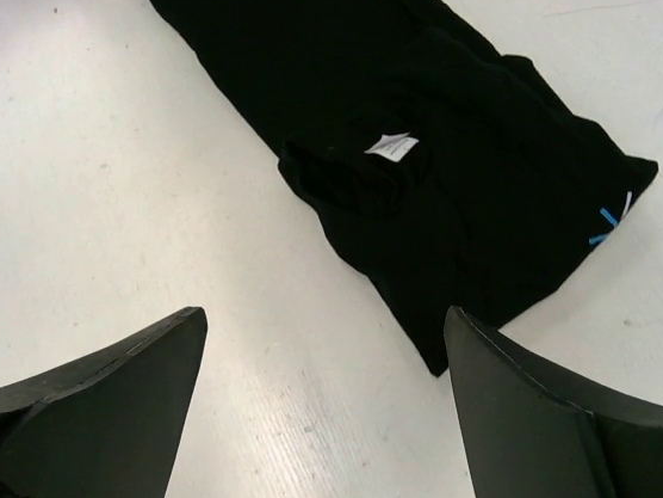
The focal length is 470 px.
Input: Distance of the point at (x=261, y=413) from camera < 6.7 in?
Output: no
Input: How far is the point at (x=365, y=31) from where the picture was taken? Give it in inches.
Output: Along the camera's viewing axis, the point at (x=365, y=31) is 15.5 in out.
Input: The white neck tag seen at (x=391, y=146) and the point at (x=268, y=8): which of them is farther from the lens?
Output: Of the two, the white neck tag seen at (x=391, y=146) and the point at (x=268, y=8), the farther is the point at (x=268, y=8).
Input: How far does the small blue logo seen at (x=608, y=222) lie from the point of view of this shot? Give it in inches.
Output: The camera depth at the small blue logo seen at (x=608, y=222) is 11.4 in.
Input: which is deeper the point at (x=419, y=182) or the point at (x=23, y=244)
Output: For the point at (x=419, y=182) versus the point at (x=23, y=244), the deeper object is the point at (x=23, y=244).
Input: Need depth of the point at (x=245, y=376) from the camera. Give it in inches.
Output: The distance between the lens and the point at (x=245, y=376) is 14.0 in.
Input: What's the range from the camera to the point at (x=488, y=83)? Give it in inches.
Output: The camera sees the point at (x=488, y=83) at a depth of 12.7 in.
